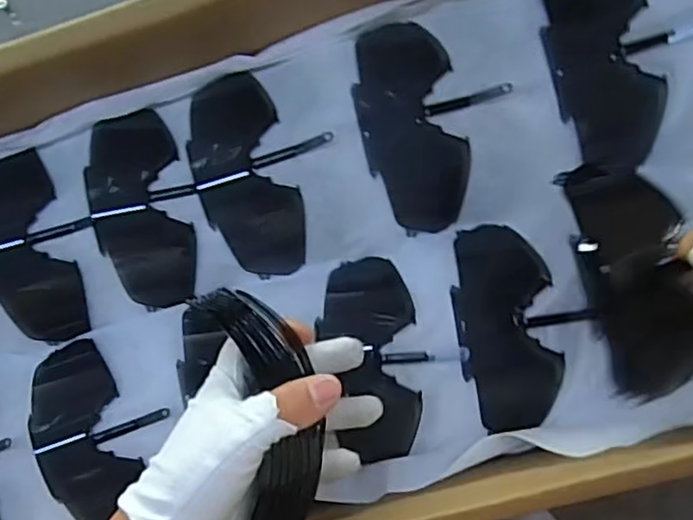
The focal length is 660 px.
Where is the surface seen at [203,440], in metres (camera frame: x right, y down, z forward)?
(-0.069, 0.086, 0.294)

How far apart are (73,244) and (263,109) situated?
0.149m

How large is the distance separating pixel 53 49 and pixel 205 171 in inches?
4.32

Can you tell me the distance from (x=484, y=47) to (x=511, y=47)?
1.6 centimetres

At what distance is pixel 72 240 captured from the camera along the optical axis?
0.404 metres

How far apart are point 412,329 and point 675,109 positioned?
0.709ft

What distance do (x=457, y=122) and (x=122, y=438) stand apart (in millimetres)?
286

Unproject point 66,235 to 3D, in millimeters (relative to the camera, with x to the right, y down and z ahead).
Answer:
(-182, -15, 405)

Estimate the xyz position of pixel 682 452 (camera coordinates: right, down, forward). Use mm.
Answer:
(174, 104, 363)

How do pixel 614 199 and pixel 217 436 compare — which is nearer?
pixel 217 436

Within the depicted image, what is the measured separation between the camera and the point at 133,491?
11.59 inches

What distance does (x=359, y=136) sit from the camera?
1.388ft

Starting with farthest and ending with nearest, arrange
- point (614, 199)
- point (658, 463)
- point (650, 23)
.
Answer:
1. point (650, 23)
2. point (614, 199)
3. point (658, 463)

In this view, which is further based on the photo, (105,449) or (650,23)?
(650,23)

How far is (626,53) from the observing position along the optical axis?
0.442m

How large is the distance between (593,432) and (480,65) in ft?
0.778

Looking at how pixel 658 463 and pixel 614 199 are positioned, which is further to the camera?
pixel 614 199

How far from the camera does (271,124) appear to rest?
0.425 metres

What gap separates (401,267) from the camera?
0.437 m

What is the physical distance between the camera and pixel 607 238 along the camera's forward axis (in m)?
0.381

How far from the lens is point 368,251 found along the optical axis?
451 millimetres

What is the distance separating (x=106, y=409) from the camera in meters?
0.391

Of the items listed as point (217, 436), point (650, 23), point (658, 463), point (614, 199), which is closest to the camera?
point (217, 436)
